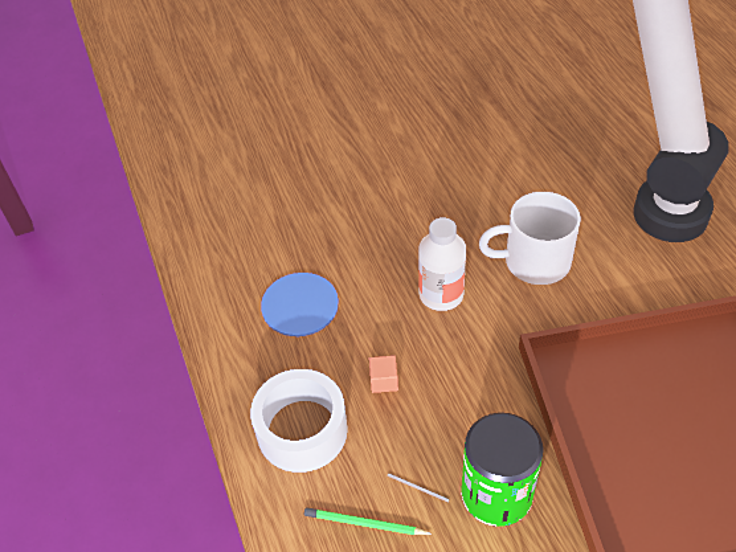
est. distance the block at column 383, row 373 to the spot at pixel column 536, row 358: 7.2 in
camera range to the spot at pixel column 632, row 146: 48.7 in
range the pencil at column 363, row 522 to the mug at column 539, row 224: 17.5 in
viewer distance to the pencil at column 363, row 522: 35.8 in
the coaster at column 299, row 305 depth: 42.9 in
distance the coaster at column 299, row 305 to the spot at pixel column 33, row 69: 77.0 in
